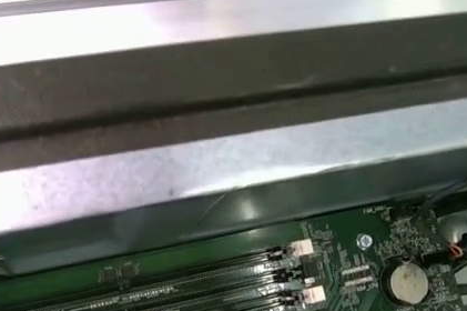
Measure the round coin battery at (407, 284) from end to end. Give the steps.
Actual size ~ 2.0 cm
Edge pixels: (407, 262), (407, 304)
Apparent size = 304 - 262 = 42 px
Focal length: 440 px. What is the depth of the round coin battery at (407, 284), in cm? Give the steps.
Distance = focal length * actual size / apparent size = 440 * 2.0 / 42 = 21.0 cm
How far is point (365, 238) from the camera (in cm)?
21.5
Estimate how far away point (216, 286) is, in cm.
19.9
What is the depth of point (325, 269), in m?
0.211
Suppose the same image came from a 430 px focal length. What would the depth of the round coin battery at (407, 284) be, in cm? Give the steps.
Distance = focal length * actual size / apparent size = 430 * 2.0 / 42 = 20.5 cm
